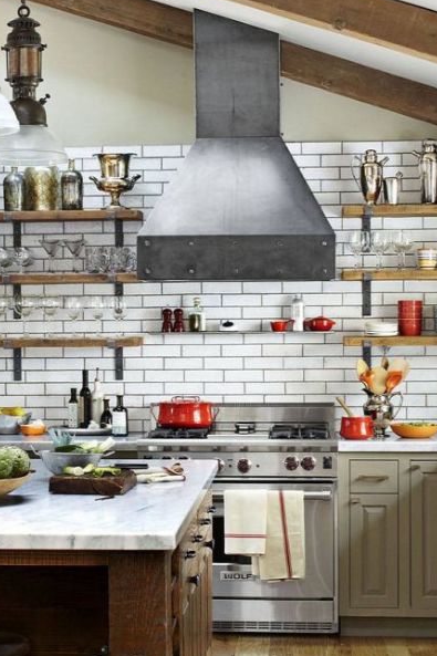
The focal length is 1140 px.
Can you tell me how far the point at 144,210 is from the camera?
21.5ft

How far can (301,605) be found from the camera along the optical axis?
229 inches

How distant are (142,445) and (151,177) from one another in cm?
160

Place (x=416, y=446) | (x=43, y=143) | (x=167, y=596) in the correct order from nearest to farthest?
(x=167, y=596) < (x=43, y=143) < (x=416, y=446)

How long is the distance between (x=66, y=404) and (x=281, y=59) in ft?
7.62

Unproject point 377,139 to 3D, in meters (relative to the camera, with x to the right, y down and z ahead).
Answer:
(0.91, -1.07, 6.45)

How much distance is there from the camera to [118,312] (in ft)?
21.5

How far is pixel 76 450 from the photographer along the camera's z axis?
4.10 meters

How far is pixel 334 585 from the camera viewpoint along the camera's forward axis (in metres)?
5.80

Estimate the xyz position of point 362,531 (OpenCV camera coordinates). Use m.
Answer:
(0.73, 1.04, 5.81)

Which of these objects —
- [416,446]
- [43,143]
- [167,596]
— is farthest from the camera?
[416,446]

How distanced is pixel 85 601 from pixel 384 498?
2.49 meters

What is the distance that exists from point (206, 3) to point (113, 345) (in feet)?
6.30

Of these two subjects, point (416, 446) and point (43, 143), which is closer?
point (43, 143)

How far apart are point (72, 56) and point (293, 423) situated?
248 centimetres

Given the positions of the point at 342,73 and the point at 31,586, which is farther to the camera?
the point at 342,73

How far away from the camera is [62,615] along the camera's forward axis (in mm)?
3646

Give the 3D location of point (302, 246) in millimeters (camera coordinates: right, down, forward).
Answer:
(433, -422, 5854)

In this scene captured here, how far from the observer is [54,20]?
664 centimetres

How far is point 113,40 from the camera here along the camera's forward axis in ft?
21.7

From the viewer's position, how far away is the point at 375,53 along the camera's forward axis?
5740 mm

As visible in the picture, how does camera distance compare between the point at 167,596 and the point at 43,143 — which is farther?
the point at 43,143

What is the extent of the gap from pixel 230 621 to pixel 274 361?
1.50 m
